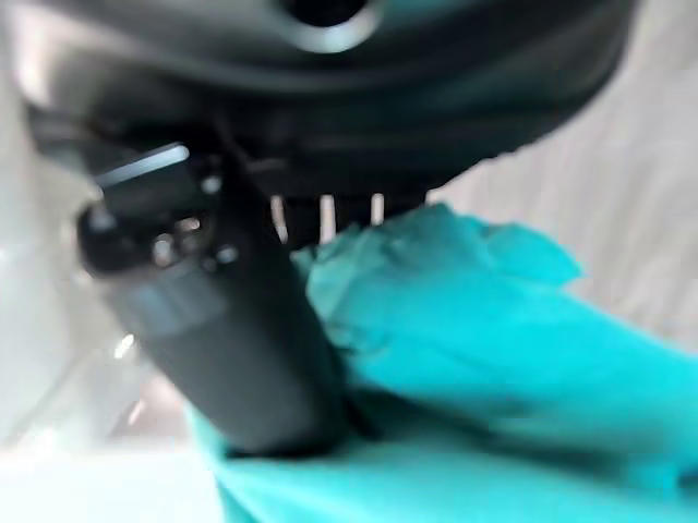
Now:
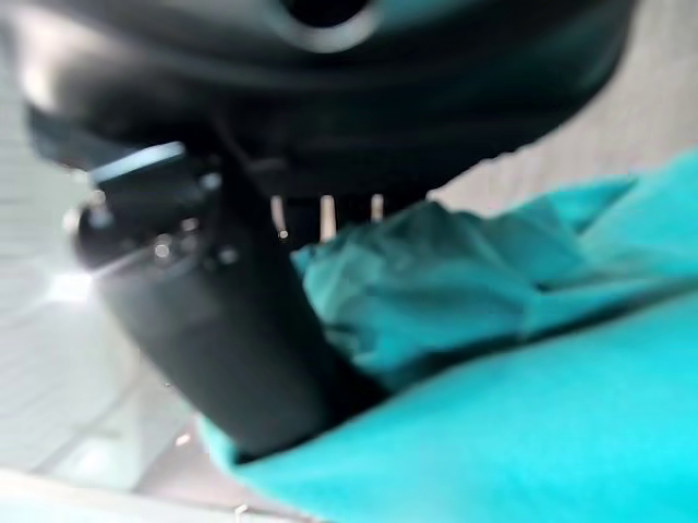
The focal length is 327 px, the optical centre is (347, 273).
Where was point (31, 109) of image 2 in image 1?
on the gripper
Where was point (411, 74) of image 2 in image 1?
on the gripper
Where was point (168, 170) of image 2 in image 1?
on the gripper
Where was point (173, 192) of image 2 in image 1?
on the gripper
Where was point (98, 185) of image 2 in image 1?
on the gripper
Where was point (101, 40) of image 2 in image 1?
on the gripper
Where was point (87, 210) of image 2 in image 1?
on the gripper
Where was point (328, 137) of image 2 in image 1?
on the gripper
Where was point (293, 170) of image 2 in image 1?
on the gripper
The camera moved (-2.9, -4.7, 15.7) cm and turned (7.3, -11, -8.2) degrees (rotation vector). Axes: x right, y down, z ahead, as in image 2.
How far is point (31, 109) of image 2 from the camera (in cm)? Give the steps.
Same point in image 1: it moves with the camera, so can't triangulate
Depth: about 5.4 cm
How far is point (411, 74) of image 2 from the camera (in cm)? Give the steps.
Same point in image 1: it moves with the camera, so can't triangulate
Depth: about 4.8 cm
